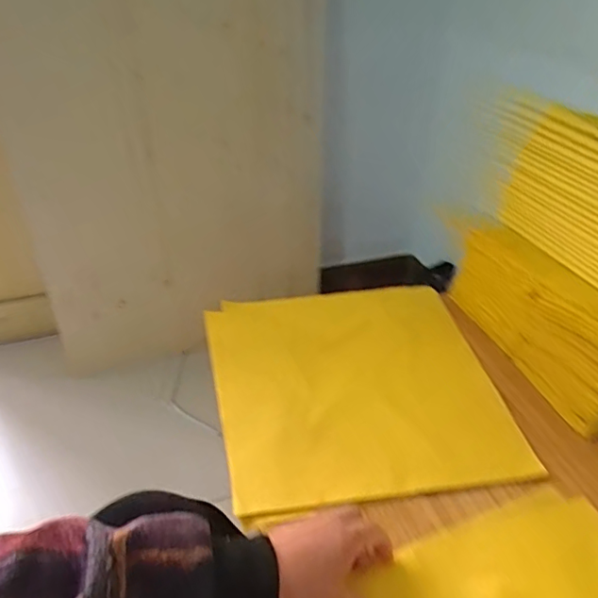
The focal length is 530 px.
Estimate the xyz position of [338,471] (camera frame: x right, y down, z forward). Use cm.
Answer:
(3.8, 16.6, 51.2)

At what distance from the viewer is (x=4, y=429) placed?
3.768 ft

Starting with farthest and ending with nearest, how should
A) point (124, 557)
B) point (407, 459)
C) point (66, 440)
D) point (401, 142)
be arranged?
point (401, 142) > point (66, 440) > point (407, 459) > point (124, 557)

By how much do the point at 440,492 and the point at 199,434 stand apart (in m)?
0.737

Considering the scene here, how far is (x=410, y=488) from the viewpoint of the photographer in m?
0.501

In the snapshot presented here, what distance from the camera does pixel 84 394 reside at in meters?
1.172

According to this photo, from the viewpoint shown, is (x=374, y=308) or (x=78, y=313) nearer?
(x=374, y=308)

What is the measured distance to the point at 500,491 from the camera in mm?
497

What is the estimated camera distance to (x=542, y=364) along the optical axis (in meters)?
0.581

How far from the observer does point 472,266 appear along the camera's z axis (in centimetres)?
68.4

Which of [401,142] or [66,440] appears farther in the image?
[401,142]

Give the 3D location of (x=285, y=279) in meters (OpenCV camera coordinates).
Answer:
(-0.033, -0.047, 1.280)

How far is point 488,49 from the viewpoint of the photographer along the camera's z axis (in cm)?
120.0

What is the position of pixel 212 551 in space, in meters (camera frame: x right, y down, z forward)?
(-0.054, 0.158, 0.334)

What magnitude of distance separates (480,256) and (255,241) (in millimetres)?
654

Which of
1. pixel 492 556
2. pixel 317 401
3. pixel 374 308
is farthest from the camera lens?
pixel 374 308

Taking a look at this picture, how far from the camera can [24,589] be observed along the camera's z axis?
0.949ft

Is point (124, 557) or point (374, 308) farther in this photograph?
point (374, 308)

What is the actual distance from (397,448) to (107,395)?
0.821m

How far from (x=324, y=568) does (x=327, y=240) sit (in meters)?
1.034

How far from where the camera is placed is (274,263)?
1265 mm

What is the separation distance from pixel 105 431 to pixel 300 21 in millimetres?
965

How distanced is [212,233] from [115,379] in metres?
0.391
